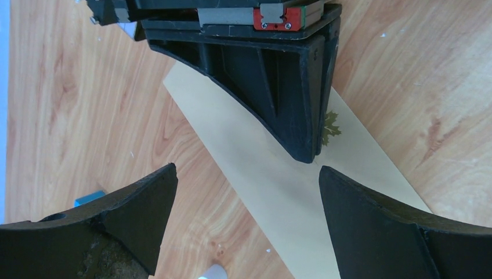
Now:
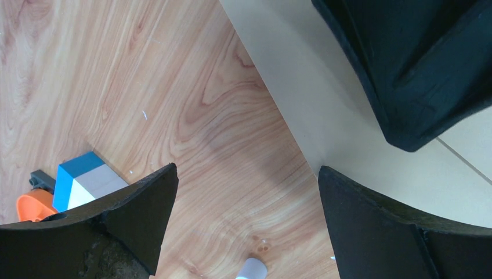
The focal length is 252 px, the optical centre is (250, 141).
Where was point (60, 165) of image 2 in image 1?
[76, 201]
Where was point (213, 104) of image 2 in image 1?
[170, 138]
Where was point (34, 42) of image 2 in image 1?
[67, 116]
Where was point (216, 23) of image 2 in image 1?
[165, 84]
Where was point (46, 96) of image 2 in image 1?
[73, 152]
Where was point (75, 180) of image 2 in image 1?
hidden
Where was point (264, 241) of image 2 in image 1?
[220, 245]
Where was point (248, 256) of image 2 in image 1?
[211, 262]
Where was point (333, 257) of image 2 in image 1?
[268, 250]
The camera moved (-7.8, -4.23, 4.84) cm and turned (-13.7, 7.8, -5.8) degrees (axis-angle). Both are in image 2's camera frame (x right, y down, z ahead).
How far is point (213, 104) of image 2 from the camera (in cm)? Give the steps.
Match in image 1: (170, 138)
Lens distortion: small
Without the rotation = (170, 138) rotated by (13.7, -7.8, 5.8) degrees = (130, 64)
Parallax in x = 130 - 213 = -83 px
Pixels from centre = 130 - 250 = -120 px
Depth = (focal length · move right - pixels from centre · move ahead) / parallax = (252 · (-7.8) - (-120) · 4.84) / (-83) = (-1965.6 - (-580.8)) / (-83) = -1384.8 / (-83) = 16.7 cm
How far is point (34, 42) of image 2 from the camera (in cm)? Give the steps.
Match in image 1: (67, 116)
Lens distortion: small
Without the rotation = (67, 116) rotated by (13.7, -7.8, 5.8) degrees = (0, 20)
Parallax in x = 0 - 34 = -34 px
Pixels from centre = 0 - 250 = -250 px
Depth = (focal length · move right - pixels from centre · move ahead) / parallax = (252 · (-7.8) - (-250) · 4.84) / (-34) = (-1965.6 - (-1210)) / (-34) = -755.6 / (-34) = 22.2 cm
